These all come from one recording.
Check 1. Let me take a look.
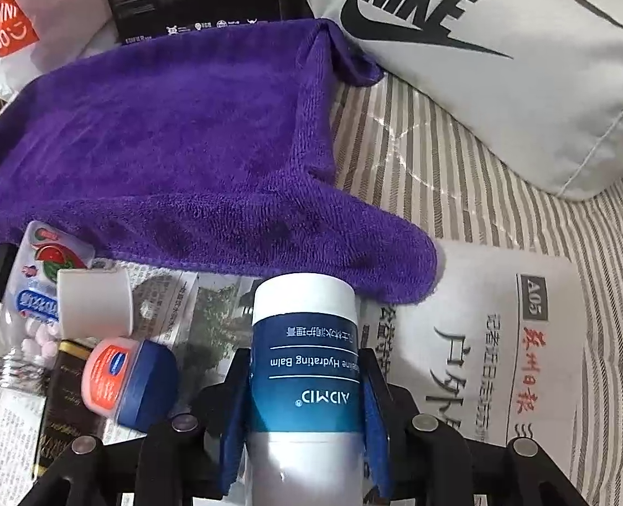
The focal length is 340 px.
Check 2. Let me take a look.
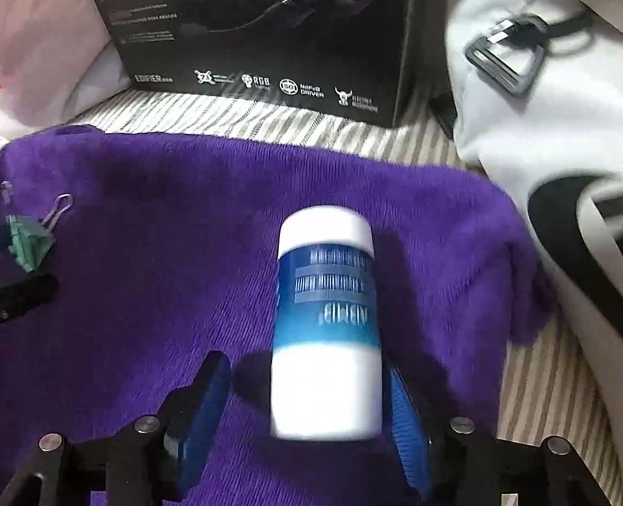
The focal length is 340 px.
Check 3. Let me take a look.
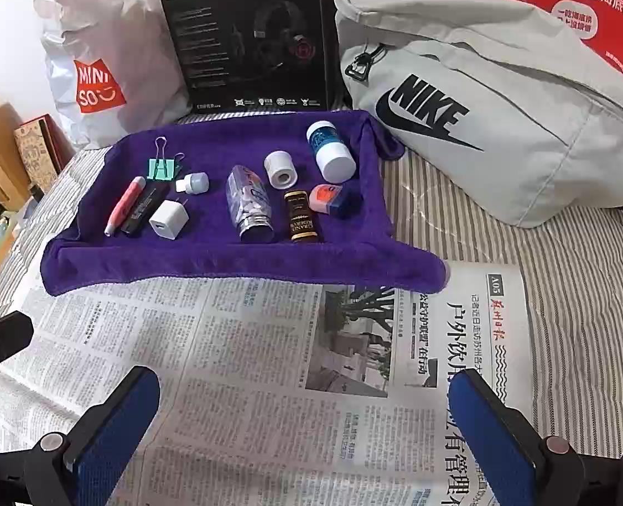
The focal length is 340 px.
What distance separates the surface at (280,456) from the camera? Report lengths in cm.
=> 19.8 centimeters
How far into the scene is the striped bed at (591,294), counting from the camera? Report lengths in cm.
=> 25.3 centimeters
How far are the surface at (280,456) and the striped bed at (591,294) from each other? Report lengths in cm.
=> 32.2 centimeters
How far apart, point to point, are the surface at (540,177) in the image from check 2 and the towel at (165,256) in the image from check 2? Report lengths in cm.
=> 16.8 centimeters
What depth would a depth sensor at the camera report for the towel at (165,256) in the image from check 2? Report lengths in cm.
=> 15.2 centimeters
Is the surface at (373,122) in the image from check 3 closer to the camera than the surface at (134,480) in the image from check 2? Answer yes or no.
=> No
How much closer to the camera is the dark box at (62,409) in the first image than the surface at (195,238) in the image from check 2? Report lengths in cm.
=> 5.6 centimeters
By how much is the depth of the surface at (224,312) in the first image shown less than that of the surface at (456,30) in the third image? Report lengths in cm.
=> 14.2 centimeters
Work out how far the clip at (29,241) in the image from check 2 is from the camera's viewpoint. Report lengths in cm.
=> 14.6 centimeters
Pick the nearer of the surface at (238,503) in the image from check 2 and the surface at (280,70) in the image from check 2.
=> The surface at (238,503) in the image from check 2
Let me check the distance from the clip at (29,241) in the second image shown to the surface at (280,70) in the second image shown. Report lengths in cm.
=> 17.8 centimeters
